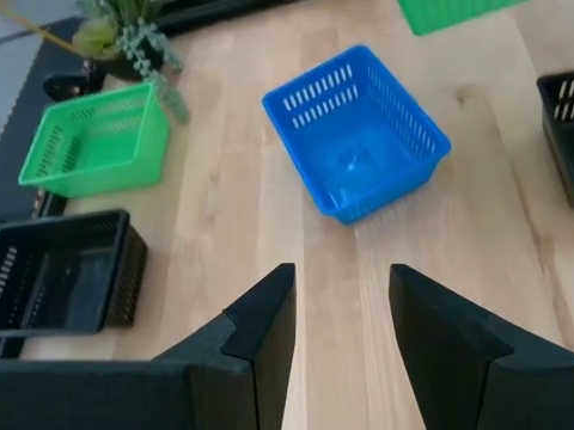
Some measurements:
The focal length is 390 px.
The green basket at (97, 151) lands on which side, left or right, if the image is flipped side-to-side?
Right.
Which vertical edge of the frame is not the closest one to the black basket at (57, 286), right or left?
Right.
